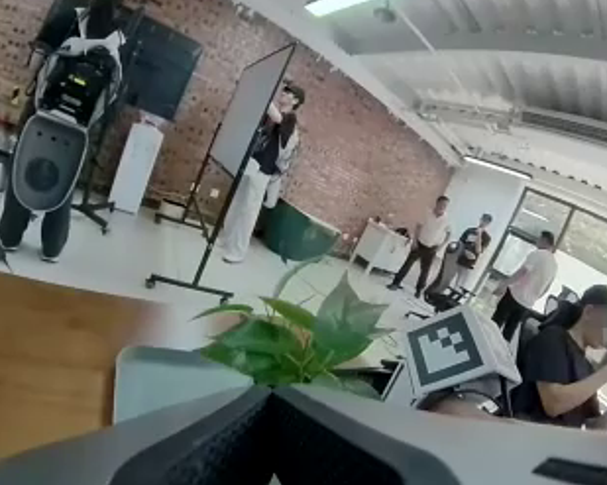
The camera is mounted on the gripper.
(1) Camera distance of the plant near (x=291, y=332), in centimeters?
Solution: 28.5 centimeters
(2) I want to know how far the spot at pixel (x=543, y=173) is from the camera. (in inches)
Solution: 175.3 inches
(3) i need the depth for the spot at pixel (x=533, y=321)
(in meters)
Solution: 1.110 meters
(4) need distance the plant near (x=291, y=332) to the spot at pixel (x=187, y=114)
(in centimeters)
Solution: 313.8 centimeters
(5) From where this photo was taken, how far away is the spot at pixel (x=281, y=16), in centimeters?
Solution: 286.3 centimeters
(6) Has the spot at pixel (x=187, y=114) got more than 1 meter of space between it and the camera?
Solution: yes
